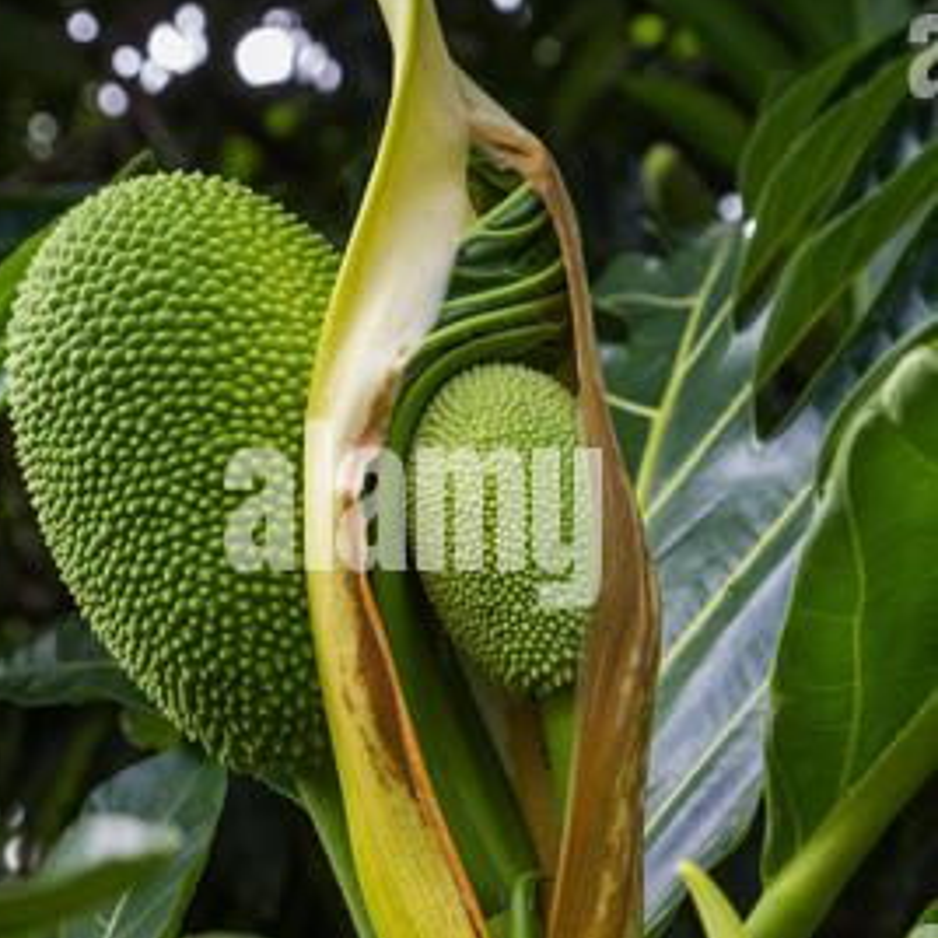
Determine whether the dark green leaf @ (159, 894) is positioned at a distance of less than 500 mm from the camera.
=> No
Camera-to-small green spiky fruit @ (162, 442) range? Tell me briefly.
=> Looks like 618 mm.
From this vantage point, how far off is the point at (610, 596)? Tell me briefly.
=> Roughly 612 mm.
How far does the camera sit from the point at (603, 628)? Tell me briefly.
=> Estimated at 608 mm.
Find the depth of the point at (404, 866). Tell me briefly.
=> Roughly 598 mm from the viewpoint.
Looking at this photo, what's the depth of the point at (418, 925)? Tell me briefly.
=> About 597 mm from the camera.
